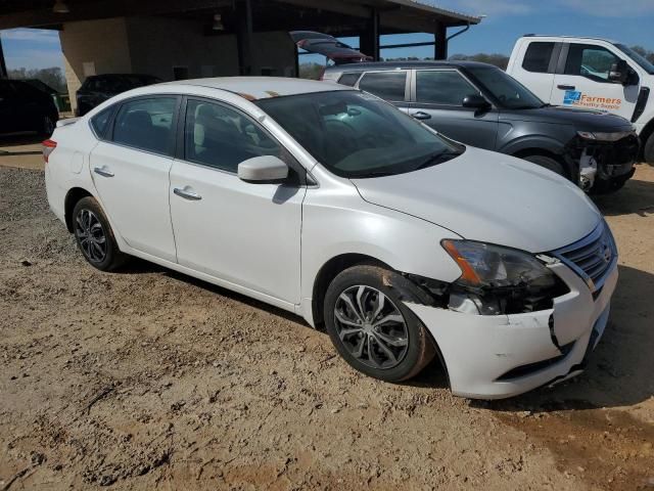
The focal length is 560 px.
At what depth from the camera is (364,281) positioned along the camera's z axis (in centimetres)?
297

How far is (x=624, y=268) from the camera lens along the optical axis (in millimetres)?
4633

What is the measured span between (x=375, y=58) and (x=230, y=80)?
1738 cm

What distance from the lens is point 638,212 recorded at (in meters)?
6.51

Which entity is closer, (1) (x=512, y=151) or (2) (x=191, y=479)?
(2) (x=191, y=479)

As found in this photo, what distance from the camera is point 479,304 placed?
263 cm

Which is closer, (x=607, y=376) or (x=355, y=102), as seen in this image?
(x=607, y=376)

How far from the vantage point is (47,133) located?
51.6ft

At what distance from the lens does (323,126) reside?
3629mm

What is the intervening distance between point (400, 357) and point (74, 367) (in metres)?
1.99

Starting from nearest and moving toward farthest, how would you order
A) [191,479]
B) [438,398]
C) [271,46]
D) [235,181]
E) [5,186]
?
[191,479] < [438,398] < [235,181] < [5,186] < [271,46]

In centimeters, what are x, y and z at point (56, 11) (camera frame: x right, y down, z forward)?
(-853, -737, 1752)

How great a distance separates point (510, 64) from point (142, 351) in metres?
8.33

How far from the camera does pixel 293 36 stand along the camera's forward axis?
1534 cm

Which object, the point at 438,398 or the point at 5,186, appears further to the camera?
the point at 5,186

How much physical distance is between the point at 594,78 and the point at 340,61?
5.14m

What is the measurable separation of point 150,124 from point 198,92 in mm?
570

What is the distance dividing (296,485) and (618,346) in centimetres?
223

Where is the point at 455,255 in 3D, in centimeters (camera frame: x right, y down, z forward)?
(62, 5, 268)

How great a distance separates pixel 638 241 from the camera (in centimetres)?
536

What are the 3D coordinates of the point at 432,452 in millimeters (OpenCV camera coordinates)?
(492, 962, 2582)

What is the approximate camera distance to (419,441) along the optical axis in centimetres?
266

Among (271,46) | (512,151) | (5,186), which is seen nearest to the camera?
(512,151)
